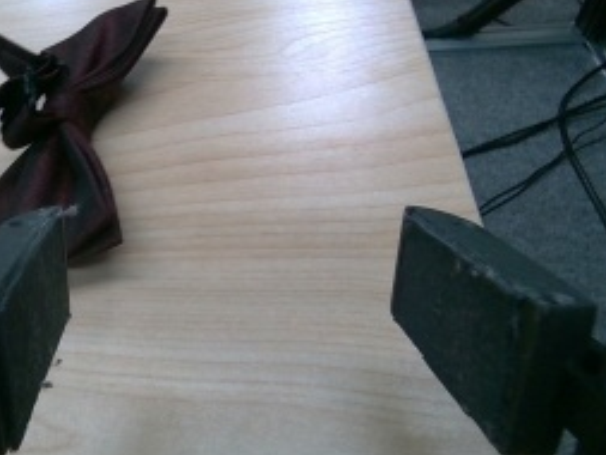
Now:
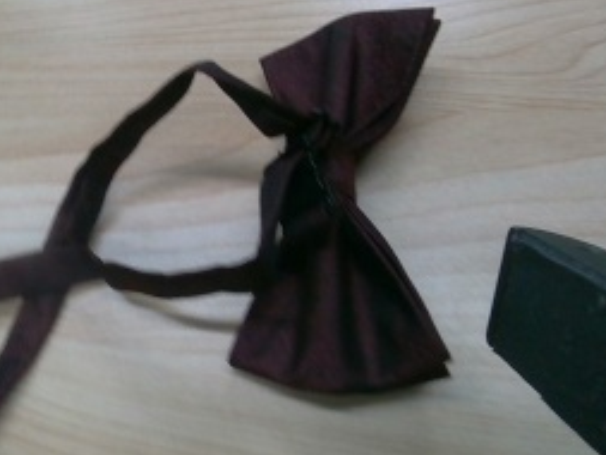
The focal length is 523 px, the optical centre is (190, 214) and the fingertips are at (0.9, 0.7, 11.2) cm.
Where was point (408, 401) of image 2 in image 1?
[99, 283]
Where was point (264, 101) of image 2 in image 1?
[4, 45]
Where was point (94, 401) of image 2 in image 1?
out of view
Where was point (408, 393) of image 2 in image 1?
[99, 277]
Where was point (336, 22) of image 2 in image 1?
[94, 18]
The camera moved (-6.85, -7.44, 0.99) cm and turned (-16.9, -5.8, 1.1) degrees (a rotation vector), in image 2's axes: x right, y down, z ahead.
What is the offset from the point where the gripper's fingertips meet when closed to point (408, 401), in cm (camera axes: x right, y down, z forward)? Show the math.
Match in image 1: (99, 283)
Lens distortion: small
Without the rotation = (99, 283) rotated by (16.9, 5.8, -1.1) degrees = (153, 129)
Parallax in y = 129 - 401 = -272 px
Pixels from centre = 129 - 214 = -85 px
Depth = (focal length * move down - pixels from centre * move ahead) / parallax = (523 * (-7.44) - (-85) * 0.99) / (-272) = (-3891.12 - (-84.15)) / (-272) = -3806.97 / (-272) = 14.0 cm
Right of the camera = (x - centre x) * depth / focal length = (408 - 190) * 14.0 / 523 = 5.8 cm
Down from the camera = (y - centre y) * depth / focal length = (401 - 214) * 14.0 / 523 = 5.0 cm
Offset = (right, down, depth) - fingertips = (5.8, 5.0, 14.0) - (0.9, 0.7, 11.2) = (4.9, 4.3, 2.8) cm
Between the fingers? no
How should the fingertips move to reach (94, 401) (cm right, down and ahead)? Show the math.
Match in image 1: out of view, so can't triangulate
Estimated depth ~ 16.1 cm
Right of the camera = (x - centre x) * depth / focal length = (94 - 190) * 16.1 / 523 = -3.0 cm
Down from the camera = (y - centre y) * depth / focal length = (401 - 214) * 16.1 / 523 = 5.8 cm
Offset = (right, down, depth) - fingertips = (-3.0, 5.8, 16.1) - (0.9, 0.7, 11.2) = (-3.9, 5.1, 4.9) cm
Between the fingers? no
